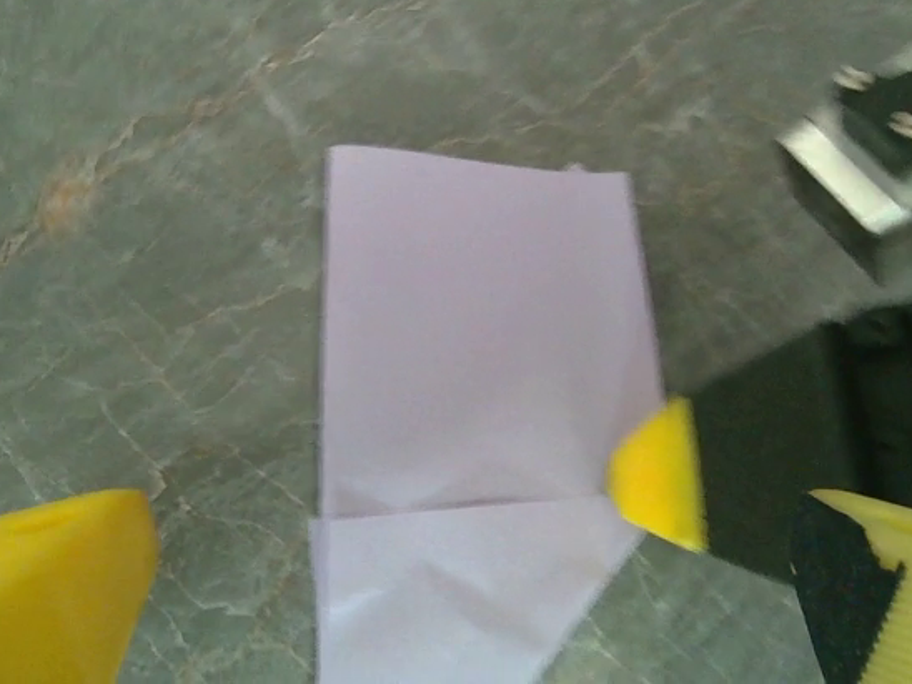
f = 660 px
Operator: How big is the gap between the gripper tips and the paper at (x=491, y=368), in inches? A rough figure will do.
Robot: 4
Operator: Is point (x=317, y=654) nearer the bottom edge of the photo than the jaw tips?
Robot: yes
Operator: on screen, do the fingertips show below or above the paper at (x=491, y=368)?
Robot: below
